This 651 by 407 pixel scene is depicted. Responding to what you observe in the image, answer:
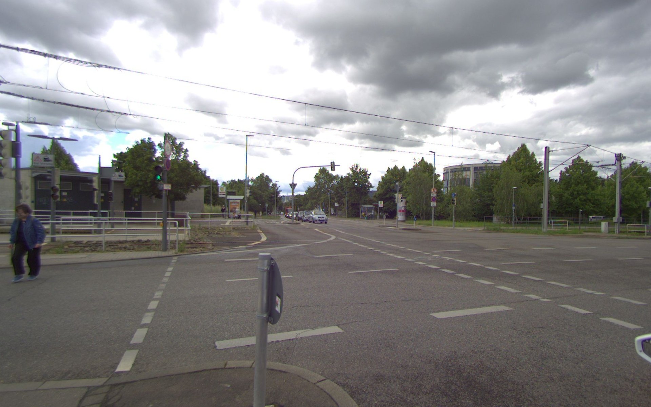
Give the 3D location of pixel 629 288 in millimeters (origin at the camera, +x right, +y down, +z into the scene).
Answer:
(6274, 1645, 6950)

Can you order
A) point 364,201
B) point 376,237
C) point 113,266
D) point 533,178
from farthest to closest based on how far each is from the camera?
point 364,201 → point 533,178 → point 376,237 → point 113,266

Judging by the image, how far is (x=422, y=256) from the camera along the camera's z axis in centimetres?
1107

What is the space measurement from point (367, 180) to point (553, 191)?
3325cm

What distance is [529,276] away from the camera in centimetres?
798

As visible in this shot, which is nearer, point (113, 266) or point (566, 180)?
point (113, 266)

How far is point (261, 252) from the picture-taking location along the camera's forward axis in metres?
11.8

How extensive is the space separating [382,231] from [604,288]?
1669cm

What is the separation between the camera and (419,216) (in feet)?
180

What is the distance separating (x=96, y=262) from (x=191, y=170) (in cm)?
2152

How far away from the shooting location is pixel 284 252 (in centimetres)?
1188

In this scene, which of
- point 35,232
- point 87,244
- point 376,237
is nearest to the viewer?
point 35,232

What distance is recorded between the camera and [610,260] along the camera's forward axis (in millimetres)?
11319

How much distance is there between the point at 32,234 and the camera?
6876 millimetres

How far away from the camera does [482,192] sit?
2169 inches

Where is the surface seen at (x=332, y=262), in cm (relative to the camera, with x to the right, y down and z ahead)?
(14, 153, 944)

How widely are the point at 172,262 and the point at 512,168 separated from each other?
46.6 meters

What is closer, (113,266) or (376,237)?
(113,266)

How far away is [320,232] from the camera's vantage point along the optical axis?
2170 centimetres

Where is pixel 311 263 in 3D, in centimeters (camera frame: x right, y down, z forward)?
(-46, 157, 956)

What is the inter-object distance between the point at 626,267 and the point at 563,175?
56.1 m

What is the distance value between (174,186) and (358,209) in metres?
50.4
